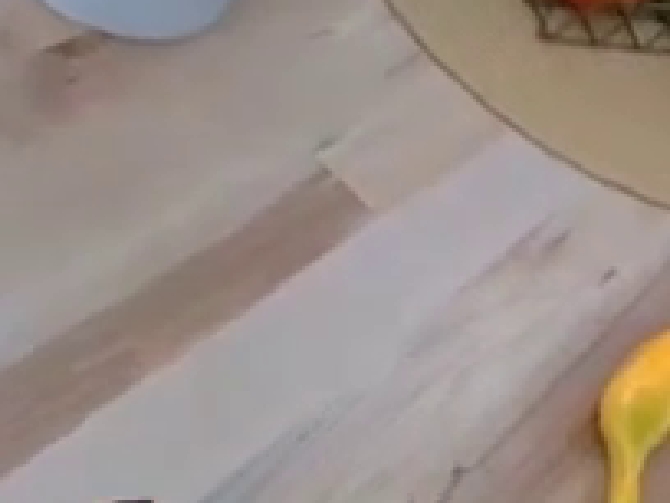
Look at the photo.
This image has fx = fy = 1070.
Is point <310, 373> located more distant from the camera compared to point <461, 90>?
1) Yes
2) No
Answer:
2
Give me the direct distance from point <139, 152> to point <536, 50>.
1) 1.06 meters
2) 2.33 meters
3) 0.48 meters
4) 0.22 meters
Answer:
4
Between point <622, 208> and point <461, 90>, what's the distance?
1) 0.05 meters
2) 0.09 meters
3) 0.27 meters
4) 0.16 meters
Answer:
2
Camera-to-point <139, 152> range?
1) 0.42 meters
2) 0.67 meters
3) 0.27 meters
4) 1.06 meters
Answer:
1
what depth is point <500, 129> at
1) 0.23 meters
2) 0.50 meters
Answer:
2
